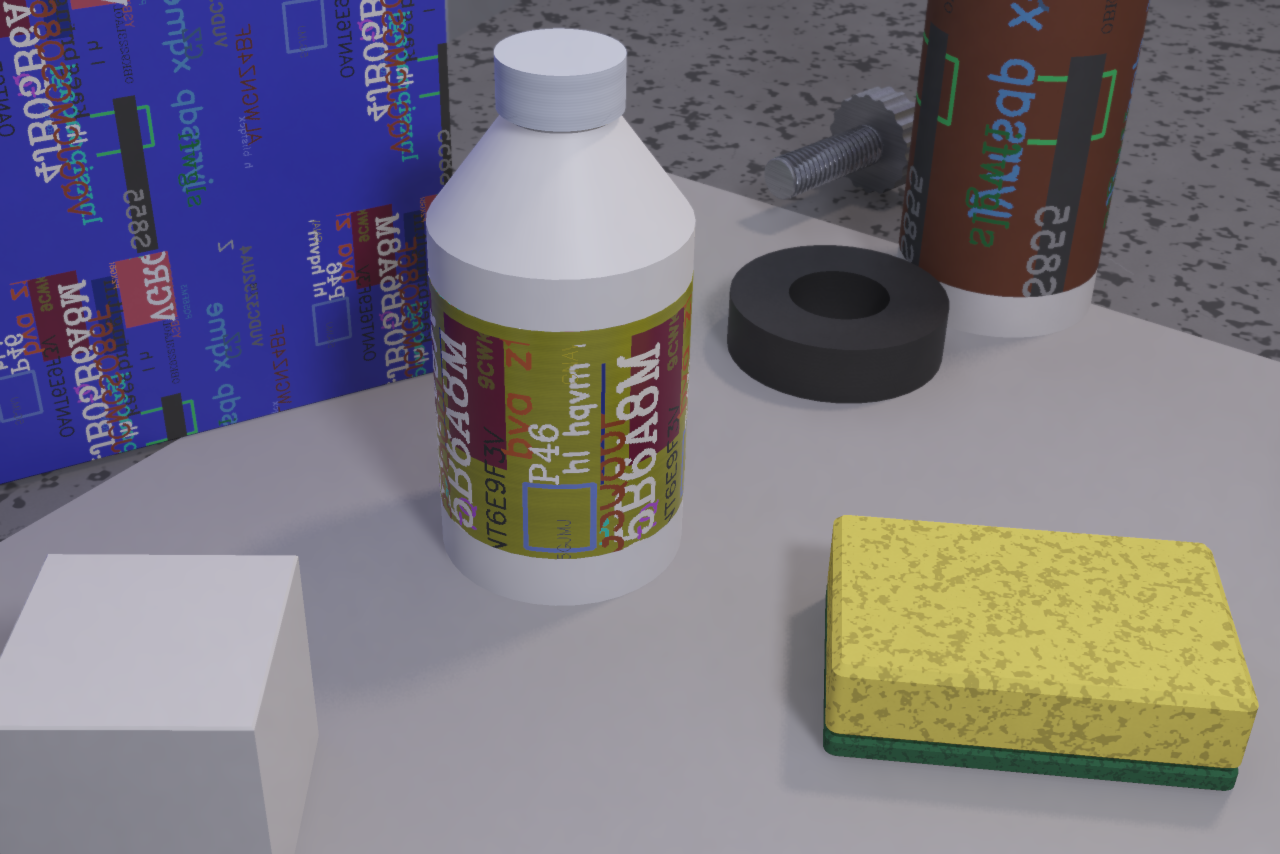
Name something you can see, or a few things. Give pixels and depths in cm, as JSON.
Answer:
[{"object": "bottle", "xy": [561, 334], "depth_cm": 37.6}, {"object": "sponge", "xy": [1033, 653], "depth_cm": 36.7}]

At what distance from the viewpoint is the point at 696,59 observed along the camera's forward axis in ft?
2.46

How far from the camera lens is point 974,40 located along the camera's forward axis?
494mm

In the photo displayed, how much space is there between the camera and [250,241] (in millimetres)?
459

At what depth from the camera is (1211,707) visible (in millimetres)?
356

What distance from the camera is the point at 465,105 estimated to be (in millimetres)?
699

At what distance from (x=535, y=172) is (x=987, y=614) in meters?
0.14

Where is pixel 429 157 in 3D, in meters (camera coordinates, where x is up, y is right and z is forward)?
(0.078, -0.061, 0.474)

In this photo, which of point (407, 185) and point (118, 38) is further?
point (407, 185)

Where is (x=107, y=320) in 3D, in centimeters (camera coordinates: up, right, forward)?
(2.9, -14.5, 44.9)

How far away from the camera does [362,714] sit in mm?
384

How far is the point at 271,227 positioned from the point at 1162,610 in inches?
10.11

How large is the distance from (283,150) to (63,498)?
11.4 cm

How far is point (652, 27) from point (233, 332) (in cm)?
37.5

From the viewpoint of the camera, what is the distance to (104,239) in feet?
1.43

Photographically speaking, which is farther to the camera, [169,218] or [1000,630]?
[169,218]

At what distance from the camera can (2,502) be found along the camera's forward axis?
17.87 inches

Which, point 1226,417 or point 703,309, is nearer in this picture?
point 1226,417
